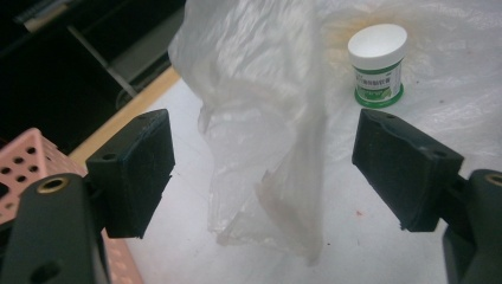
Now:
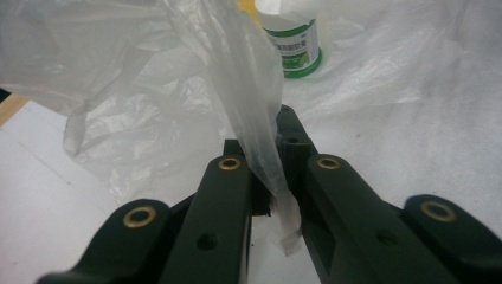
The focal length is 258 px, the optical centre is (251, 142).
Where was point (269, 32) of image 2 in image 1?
[357, 70]
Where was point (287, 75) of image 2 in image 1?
[367, 105]
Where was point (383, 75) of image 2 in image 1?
[464, 118]
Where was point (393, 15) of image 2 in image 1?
[484, 61]
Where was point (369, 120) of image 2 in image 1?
hidden
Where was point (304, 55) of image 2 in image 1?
[387, 89]
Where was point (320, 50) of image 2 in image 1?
[402, 85]
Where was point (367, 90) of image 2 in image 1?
[445, 130]
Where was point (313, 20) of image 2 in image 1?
[399, 61]
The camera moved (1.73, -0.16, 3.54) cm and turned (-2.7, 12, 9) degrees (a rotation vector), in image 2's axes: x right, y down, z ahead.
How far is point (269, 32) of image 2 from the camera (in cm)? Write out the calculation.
Match in image 1: (357, 70)
Lens distortion: small
With the camera's turn undone = (357, 70) rotated by (2.7, -12, -9) degrees = (287, 50)
Parallax in x = 287 - 269 = 18 px
Pixels from centre = 287 - 251 = 36 px
Depth = (focal length · move right - pixels from centre · move ahead) / parallax = (258 · 1.73 - 36 · 3.54) / 18 = (446.34 - 127.44) / 18 = 318.9 / 18 = 17.7 cm
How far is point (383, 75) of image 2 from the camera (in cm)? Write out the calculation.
Match in image 1: (464, 118)
Lens distortion: small
With the camera's turn undone = (464, 118) rotated by (2.7, -12, -9) degrees = (381, 84)
Parallax in y = 84 - 75 = 9 px, too small to triangulate
Estimated depth ≈ 17.2 cm
